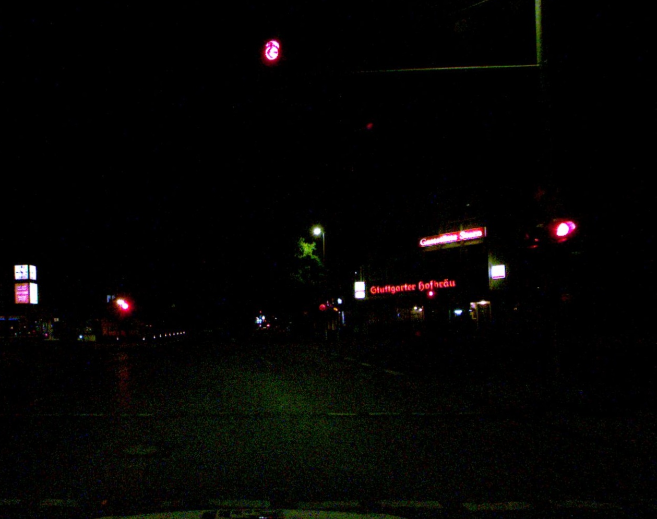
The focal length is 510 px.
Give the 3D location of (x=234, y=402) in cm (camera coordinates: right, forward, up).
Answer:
(-173, 909, -261)

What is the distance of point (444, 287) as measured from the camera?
37381mm

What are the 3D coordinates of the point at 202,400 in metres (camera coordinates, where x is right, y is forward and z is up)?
(-2.40, 9.34, -2.67)

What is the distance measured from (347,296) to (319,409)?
144 feet

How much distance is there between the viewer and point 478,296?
38.3 metres

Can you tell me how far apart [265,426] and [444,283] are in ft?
103

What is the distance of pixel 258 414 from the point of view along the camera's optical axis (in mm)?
7858

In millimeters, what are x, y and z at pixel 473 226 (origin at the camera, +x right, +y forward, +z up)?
(9430, 36530, 2087)

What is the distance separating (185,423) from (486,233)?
31127 mm

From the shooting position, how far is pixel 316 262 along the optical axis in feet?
131

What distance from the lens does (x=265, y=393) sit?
1035 centimetres

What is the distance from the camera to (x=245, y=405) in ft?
28.6

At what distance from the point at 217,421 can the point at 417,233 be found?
33.4 m

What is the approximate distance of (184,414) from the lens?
783cm

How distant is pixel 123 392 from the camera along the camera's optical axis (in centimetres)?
1044

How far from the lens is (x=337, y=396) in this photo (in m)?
10.1

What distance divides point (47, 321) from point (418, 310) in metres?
38.1
